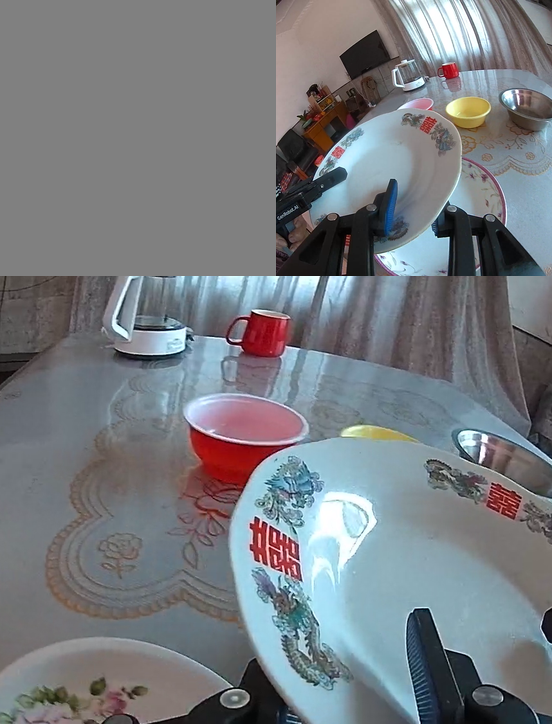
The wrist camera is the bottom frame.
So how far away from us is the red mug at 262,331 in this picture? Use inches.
The red mug at 262,331 sits about 28.5 inches away.
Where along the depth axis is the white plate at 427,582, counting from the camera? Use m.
Around 0.160 metres.
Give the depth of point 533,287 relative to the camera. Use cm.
Close to 191.9 centimetres.
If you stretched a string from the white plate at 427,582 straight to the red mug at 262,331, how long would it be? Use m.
It comes to 0.677 metres.
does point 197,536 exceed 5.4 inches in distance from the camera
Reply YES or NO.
YES
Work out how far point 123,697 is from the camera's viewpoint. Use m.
Depth: 0.169 metres.
